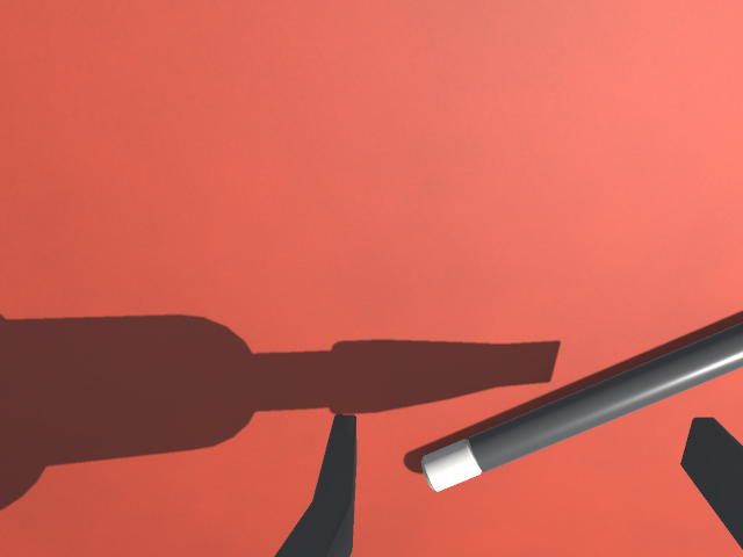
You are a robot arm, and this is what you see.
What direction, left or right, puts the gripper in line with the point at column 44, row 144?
Left.
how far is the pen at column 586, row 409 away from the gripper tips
3.5 cm.
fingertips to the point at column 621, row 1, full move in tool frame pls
Right: 1.6 cm, then up: 7.9 cm, then forward: 2.4 cm.
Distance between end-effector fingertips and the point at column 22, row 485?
12.5 cm.
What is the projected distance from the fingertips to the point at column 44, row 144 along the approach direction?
1.6 cm.
